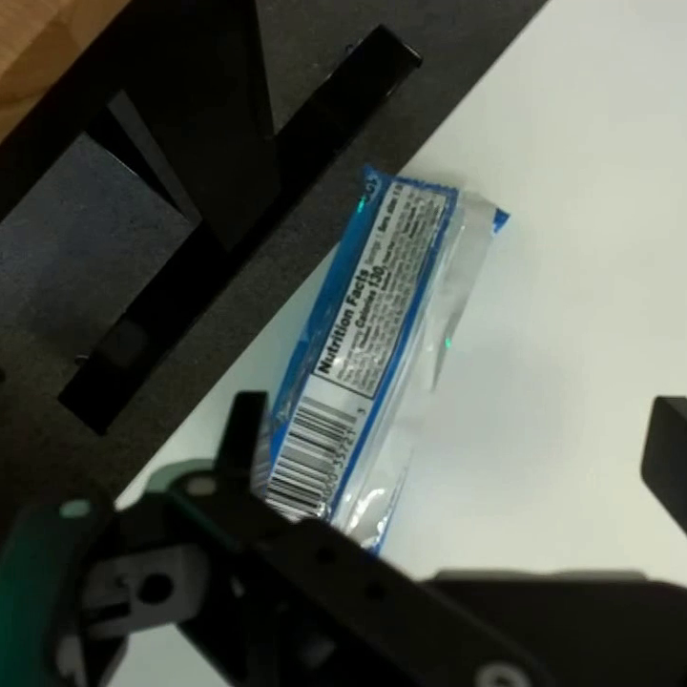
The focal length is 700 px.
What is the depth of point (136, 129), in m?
0.414
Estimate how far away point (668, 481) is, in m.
0.149
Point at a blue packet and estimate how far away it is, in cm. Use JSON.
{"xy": [359, 385], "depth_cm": 19.7}
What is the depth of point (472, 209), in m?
0.217
